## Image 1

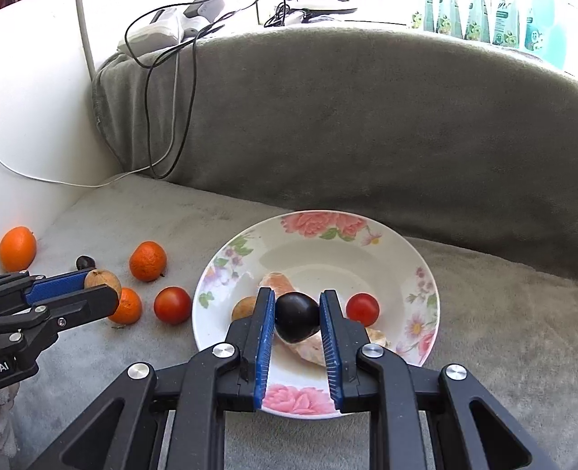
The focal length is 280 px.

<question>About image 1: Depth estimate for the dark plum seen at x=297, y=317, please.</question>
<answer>0.116 metres</answer>
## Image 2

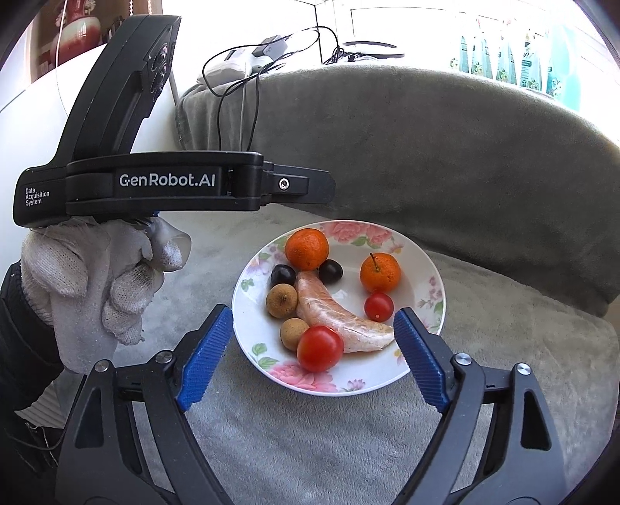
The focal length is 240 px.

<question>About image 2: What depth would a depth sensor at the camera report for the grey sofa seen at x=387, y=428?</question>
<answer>0.126 metres</answer>
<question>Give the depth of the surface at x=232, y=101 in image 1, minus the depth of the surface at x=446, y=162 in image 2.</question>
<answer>0.072 metres</answer>
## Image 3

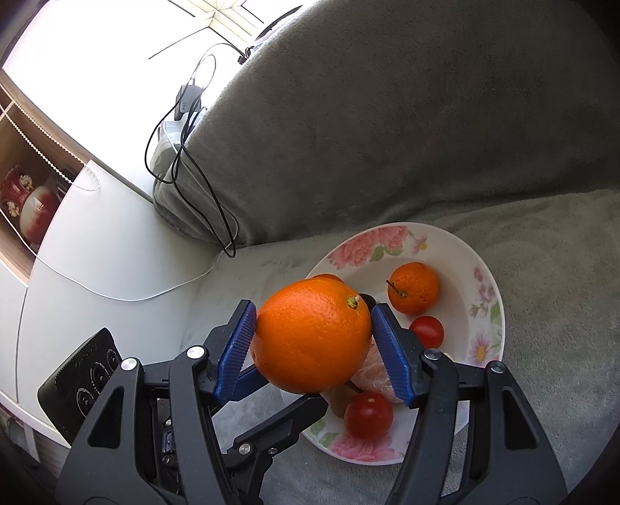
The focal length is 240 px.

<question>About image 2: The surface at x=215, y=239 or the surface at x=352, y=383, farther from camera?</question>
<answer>the surface at x=215, y=239</answer>
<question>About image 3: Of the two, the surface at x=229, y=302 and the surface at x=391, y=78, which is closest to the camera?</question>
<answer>the surface at x=391, y=78</answer>
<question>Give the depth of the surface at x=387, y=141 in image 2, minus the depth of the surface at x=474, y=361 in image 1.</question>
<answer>0.067 metres</answer>
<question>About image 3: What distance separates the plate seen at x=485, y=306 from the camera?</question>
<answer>0.108 metres</answer>
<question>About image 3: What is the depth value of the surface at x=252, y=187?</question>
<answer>0.283 metres</answer>
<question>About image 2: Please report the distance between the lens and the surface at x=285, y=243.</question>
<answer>0.249 metres</answer>
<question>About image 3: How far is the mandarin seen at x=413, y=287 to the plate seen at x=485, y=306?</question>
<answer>0.050 metres</answer>
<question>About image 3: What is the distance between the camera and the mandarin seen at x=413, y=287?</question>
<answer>0.141 metres</answer>
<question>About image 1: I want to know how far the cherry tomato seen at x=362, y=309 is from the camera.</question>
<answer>0.189 metres</answer>
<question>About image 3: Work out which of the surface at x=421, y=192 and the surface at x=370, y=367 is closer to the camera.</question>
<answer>the surface at x=370, y=367</answer>
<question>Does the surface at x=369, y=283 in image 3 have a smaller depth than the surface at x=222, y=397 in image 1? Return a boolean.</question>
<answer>false</answer>
